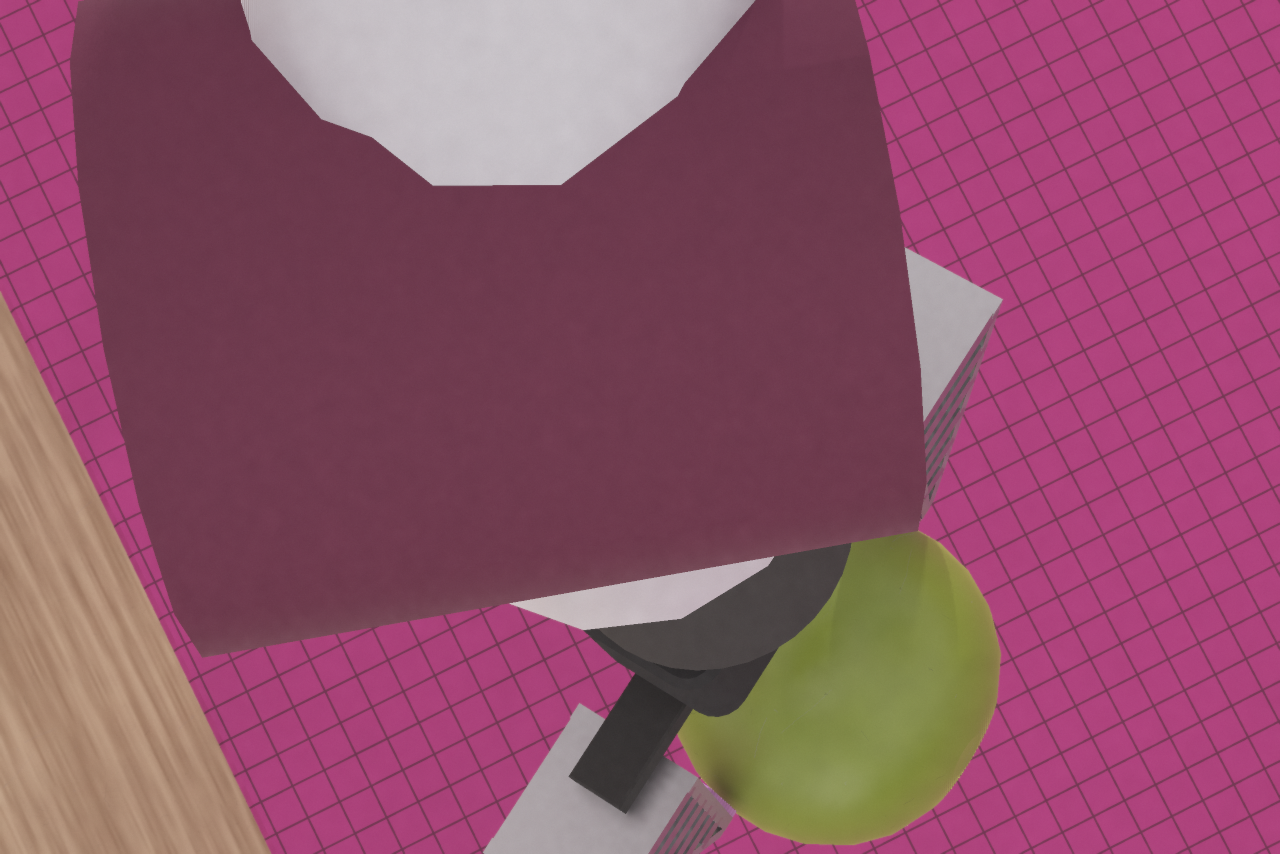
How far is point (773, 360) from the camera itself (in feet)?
1.25

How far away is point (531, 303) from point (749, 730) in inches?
10.38

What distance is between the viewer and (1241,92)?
92.4 centimetres

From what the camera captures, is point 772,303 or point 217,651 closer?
point 772,303

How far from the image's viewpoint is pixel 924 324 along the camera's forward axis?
590 millimetres

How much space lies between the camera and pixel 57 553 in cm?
184.2

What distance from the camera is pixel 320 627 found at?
41.2 cm

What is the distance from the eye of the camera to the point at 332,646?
901 millimetres

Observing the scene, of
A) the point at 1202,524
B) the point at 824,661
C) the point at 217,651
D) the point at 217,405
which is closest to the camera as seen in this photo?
the point at 217,405

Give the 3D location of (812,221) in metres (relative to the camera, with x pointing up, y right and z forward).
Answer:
(0.027, 0.022, 0.376)

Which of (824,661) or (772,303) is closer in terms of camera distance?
(772,303)

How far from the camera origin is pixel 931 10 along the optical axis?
0.93m

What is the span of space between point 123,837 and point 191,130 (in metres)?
1.49

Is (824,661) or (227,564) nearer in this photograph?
(227,564)

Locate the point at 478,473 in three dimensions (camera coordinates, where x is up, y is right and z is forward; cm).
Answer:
(-0.6, -2.1, 38.5)

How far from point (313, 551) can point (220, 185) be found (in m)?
0.05

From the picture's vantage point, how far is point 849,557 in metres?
0.63

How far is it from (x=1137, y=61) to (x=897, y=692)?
36.7 cm

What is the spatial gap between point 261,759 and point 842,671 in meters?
0.33

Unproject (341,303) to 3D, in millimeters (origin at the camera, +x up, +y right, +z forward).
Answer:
(16, -38, 374)

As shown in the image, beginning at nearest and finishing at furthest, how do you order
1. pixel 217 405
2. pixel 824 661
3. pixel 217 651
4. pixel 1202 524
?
1. pixel 217 405
2. pixel 217 651
3. pixel 824 661
4. pixel 1202 524

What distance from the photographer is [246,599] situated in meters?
0.40

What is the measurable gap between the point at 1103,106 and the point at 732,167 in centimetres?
56.7
